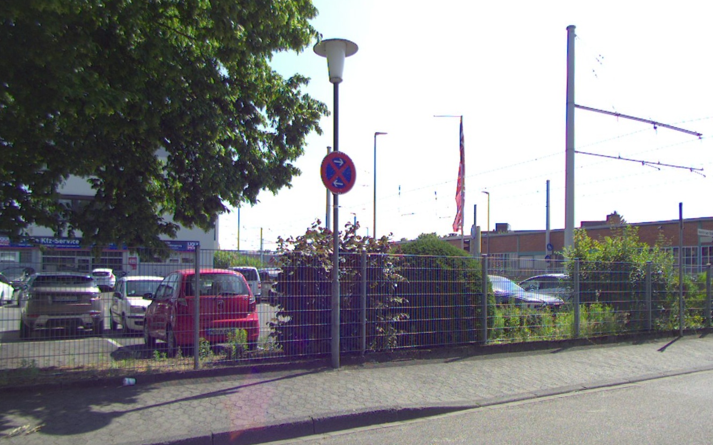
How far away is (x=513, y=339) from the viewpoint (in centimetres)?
952

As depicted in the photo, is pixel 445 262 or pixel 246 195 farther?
pixel 445 262

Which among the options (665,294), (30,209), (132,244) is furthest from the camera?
(665,294)

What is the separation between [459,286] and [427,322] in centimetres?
83

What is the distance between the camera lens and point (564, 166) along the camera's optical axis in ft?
61.2

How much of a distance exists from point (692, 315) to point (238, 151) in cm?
1183

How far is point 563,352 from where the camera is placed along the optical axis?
9120mm

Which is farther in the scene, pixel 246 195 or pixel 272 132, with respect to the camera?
pixel 272 132

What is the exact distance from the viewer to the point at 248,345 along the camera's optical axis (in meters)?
8.33

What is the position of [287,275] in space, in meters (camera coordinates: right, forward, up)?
(-1.11, 8.43, -0.82)

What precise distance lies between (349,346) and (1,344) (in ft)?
23.9

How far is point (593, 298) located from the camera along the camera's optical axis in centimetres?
1282

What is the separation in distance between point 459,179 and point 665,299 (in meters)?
9.84

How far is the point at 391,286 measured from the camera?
9.39m

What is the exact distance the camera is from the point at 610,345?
995cm

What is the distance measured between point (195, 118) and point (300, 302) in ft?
10.5

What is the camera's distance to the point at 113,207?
6.55 meters

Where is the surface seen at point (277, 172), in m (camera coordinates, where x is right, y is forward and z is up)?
(-1.30, 8.66, 0.78)

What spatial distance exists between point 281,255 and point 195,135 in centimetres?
314

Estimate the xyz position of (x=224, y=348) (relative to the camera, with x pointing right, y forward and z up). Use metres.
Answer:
(-2.06, 8.05, -1.88)

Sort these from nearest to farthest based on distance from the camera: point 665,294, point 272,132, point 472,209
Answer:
point 272,132
point 665,294
point 472,209

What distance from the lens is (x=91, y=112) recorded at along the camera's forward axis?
5.58 meters

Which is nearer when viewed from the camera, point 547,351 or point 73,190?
point 547,351
